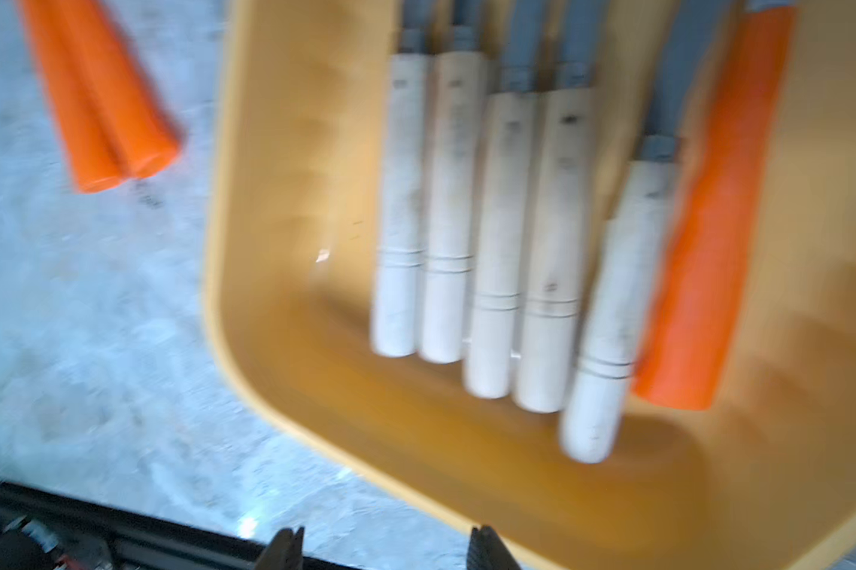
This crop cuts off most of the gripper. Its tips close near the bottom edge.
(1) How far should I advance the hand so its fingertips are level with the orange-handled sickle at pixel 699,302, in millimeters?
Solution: ~93 mm
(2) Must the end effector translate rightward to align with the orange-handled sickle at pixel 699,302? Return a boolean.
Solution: true
